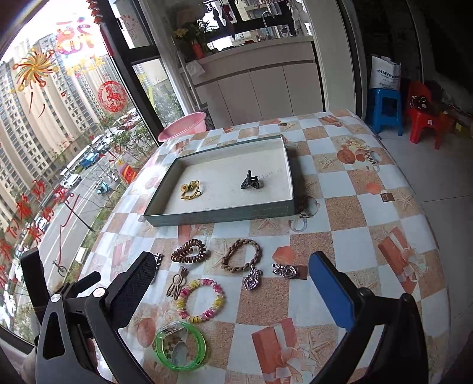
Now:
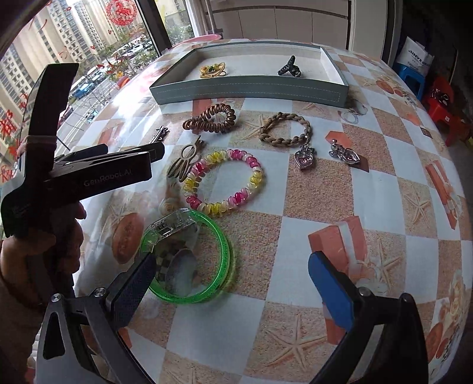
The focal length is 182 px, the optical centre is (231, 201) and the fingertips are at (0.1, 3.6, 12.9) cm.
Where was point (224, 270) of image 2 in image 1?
[201, 353]
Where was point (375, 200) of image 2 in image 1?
[308, 302]
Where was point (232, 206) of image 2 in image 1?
[205, 318]
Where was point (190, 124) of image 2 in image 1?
[175, 258]
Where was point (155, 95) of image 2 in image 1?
[148, 221]
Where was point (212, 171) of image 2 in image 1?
[193, 293]
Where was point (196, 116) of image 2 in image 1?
[180, 248]
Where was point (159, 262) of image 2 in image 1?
[167, 348]
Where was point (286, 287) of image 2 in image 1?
[238, 363]
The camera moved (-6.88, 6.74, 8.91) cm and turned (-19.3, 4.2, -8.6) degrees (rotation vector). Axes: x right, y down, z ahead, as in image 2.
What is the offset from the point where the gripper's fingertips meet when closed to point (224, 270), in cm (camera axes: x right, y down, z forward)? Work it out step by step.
Match in image 1: (201, 353)
Lens distortion: too large to triangulate
Estimated depth: about 12.5 cm
Right of the camera: about -0.5 cm
Down from the camera: about 4.9 cm
Offset = (right, down, depth) - fingertips = (-0.5, 4.9, 12.5) - (0.1, 3.6, 12.9) = (-0.6, 1.3, -0.4) cm
If I closed now, would that point be between the fingertips? maybe
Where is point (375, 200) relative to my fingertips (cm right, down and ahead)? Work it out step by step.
Match in image 1: (308, 302)
Lens distortion: too large to triangulate
Estimated depth: about 13.0 cm
Right of the camera: about 13.3 cm
Down from the camera: about -0.2 cm
Offset = (right, down, depth) - fingertips = (13.3, -0.2, 13.0) - (0.1, 3.6, 12.9) = (13.2, -3.8, 0.1) cm
If I closed now, would that point be between the fingertips? no
